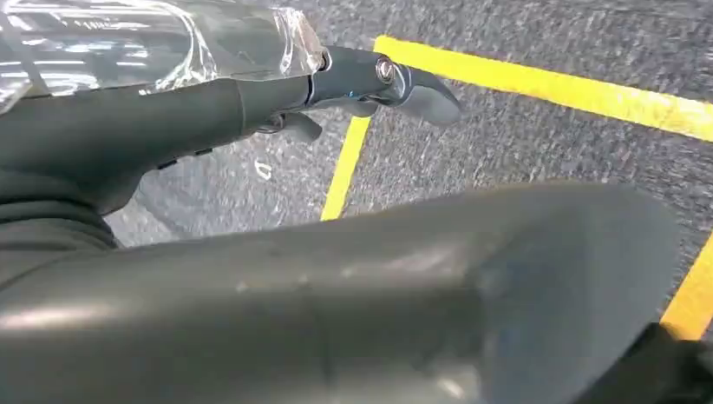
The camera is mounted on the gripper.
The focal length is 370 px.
How far is the spot at pixel (572, 36) from me, looking through this camera? A rough figure will do.
About 19 inches.
From the camera, how far is the spot at pixel (485, 111)? A rough figure will do.
About 21 inches.
Check whether the distance from the camera to the spot at pixel (550, 51) exceeds 8 inches. Yes or no?
Yes.
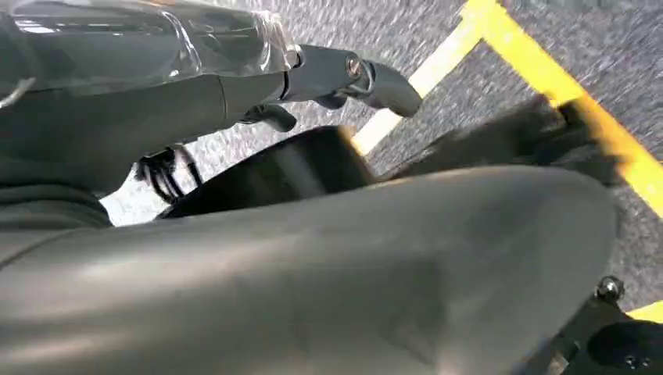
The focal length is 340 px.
How far is the spot at pixel (564, 44) from me, looking through this camera? A rough figure will do.
About 18 inches.
From the camera, how far is the spot at pixel (620, 91)? A rough figure will do.
About 18 inches.
Check whether the distance from the camera to the spot at pixel (632, 112) exceeds 30 inches. Yes or no?
No.
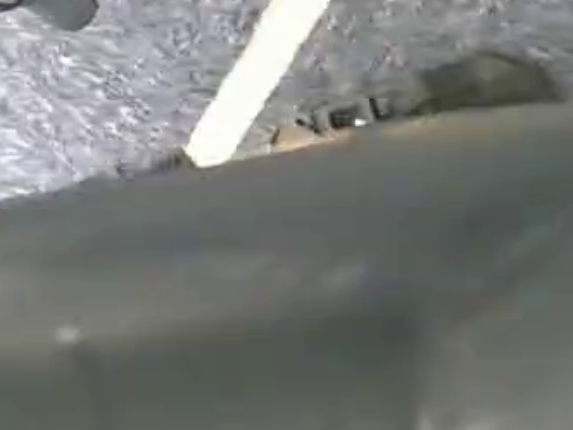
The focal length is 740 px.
How far is the spot at pixel (85, 78) from me, looking through this camera? A rough figure will do.
About 26 inches.
From the camera, how far is the spot at pixel (157, 97)? A rough figure will do.
About 26 inches.
Check whether the distance from the camera to the spot at pixel (551, 16) exceeds 50 inches. Yes or no?
No.
